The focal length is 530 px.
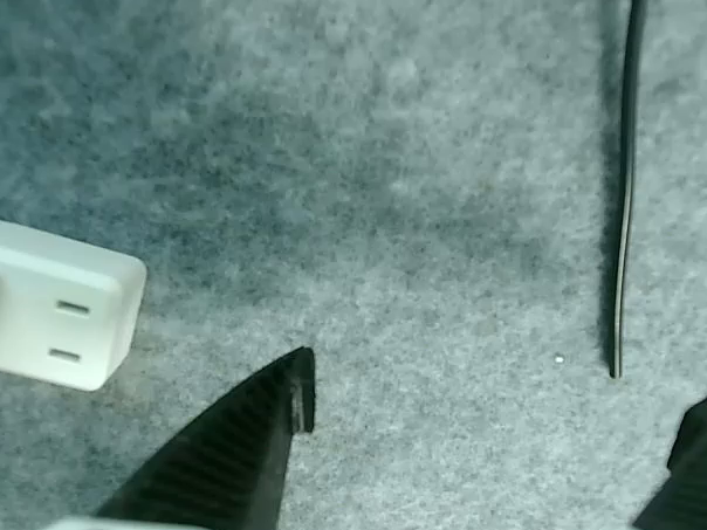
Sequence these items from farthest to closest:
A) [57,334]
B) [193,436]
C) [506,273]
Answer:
[506,273], [57,334], [193,436]

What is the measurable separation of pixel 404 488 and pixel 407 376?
1.45 inches

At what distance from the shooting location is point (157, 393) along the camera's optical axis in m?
0.144

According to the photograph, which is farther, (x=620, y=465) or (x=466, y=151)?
(x=620, y=465)

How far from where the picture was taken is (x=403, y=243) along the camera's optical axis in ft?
0.439

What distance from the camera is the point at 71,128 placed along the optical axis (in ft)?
0.403

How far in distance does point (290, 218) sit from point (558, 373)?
0.281 feet

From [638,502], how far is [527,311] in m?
0.075

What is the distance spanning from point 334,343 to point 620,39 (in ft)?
0.330

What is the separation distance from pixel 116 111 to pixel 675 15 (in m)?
0.129

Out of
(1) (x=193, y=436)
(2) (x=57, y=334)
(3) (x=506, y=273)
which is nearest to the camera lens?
(1) (x=193, y=436)

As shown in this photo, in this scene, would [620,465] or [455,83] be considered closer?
[455,83]

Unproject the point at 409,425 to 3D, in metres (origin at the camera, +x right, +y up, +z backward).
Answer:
(0.016, -0.046, -0.150)

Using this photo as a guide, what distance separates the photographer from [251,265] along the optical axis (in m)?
0.134

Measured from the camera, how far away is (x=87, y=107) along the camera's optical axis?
0.398 feet

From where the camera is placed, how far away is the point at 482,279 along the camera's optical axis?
0.453 feet

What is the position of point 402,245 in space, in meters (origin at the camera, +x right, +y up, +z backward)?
(0.012, 0.005, -0.134)

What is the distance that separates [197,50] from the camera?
0.118m

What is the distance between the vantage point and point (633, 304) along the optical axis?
14.1 centimetres

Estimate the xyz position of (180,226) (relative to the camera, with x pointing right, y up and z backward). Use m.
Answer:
(-0.042, 0.009, -0.131)

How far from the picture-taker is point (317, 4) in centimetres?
11.6

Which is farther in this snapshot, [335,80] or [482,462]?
[482,462]

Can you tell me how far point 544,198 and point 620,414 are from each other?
0.070 meters
